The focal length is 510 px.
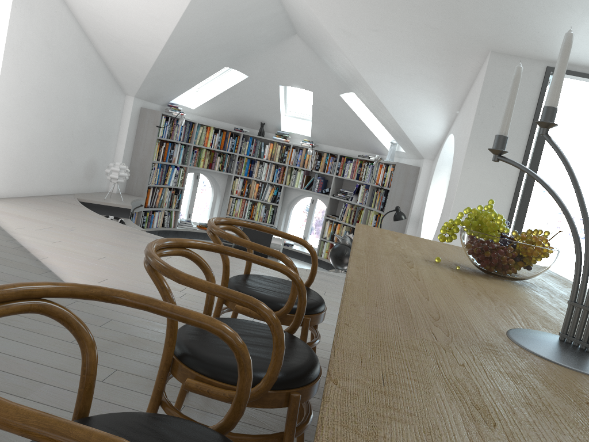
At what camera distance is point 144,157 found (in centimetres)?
791

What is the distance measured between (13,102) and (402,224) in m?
5.16

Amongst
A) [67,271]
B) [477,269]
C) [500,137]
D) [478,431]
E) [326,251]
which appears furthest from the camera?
[326,251]

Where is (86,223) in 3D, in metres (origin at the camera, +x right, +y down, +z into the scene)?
(-2.09, 0.18, 5.13)

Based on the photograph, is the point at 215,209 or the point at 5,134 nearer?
the point at 5,134

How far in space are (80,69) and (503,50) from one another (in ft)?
16.0

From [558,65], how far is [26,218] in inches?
188

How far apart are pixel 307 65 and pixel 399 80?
8.70 ft

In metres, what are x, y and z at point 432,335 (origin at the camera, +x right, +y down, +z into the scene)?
(0.26, 0.24, 0.96)

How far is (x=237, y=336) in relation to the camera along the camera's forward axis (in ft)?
3.57

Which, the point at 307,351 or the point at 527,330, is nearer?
the point at 527,330

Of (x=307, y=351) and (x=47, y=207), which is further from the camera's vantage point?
(x=47, y=207)

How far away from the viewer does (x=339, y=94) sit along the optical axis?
8.05 m

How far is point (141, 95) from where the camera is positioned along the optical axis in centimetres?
767

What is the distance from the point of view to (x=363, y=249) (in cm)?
188

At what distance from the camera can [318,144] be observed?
31.5 ft

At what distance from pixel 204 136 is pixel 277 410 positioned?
7.20m

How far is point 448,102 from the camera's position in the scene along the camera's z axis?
5696 mm

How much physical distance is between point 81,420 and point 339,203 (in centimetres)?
844

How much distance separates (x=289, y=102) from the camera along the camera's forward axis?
2248 centimetres

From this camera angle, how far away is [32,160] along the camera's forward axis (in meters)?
5.84

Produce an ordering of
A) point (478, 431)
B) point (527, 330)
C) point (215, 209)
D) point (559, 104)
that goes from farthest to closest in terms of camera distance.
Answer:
point (559, 104) → point (215, 209) → point (527, 330) → point (478, 431)

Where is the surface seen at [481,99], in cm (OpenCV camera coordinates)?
(175, -99, 479)
